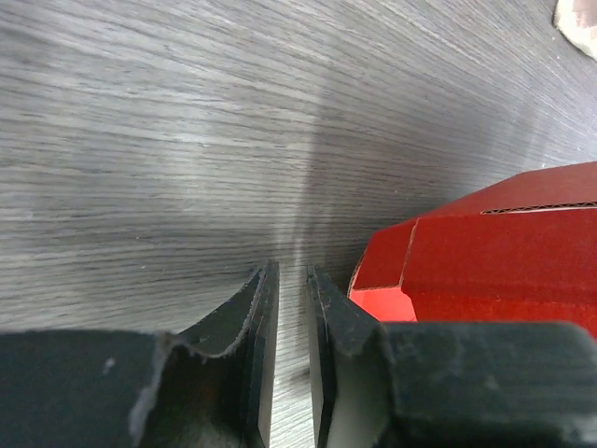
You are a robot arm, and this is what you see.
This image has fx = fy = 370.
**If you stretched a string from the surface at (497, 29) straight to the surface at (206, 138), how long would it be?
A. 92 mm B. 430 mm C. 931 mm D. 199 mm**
D

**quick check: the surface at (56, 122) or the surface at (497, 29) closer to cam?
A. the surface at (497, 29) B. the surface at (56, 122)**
B

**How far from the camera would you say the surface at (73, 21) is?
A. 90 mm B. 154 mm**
A

